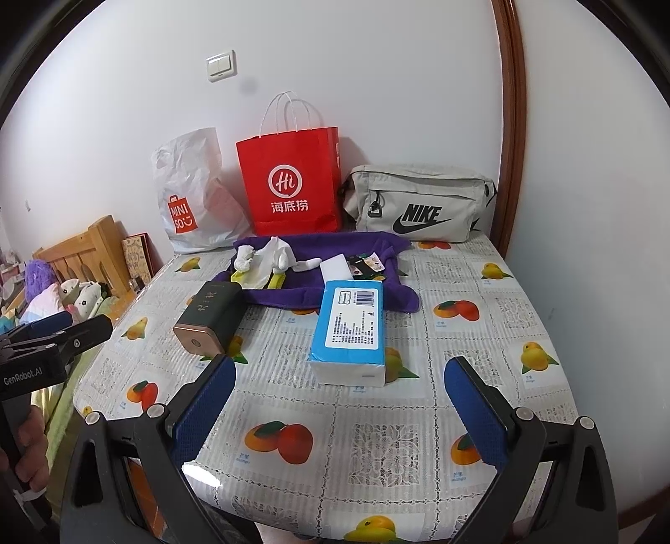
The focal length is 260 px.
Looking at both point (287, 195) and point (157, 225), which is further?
point (157, 225)

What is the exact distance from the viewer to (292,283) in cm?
49.9

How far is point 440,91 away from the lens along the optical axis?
50.3 centimetres

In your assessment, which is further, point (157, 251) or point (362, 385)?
point (157, 251)

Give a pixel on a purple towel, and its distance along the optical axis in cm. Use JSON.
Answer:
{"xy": [310, 293], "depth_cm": 42.7}

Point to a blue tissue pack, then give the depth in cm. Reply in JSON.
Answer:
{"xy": [350, 331], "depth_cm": 32.1}

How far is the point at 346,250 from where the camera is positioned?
58.1cm

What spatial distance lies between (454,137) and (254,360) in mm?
718

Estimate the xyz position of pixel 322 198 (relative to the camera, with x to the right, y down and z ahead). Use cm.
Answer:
(-4.3, -20.5, 59.1)

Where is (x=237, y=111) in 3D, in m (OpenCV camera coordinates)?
(-0.291, -0.487, 0.564)

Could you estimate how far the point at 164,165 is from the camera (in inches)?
18.69

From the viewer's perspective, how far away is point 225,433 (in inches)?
10.38

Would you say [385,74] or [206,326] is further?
[385,74]

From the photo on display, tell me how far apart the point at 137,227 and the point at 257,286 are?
807 millimetres

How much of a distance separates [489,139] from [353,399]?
29.26 inches

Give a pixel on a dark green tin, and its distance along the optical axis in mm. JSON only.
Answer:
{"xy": [212, 320], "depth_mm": 346}

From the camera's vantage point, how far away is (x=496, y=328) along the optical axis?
0.37 meters

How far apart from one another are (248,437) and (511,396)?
0.35 m

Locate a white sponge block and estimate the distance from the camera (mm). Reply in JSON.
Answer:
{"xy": [337, 268], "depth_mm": 465}

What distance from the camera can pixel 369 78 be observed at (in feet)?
1.66

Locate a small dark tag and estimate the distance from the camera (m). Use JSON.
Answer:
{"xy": [369, 265], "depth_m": 0.499}

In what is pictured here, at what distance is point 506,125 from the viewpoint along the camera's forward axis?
50.9 centimetres
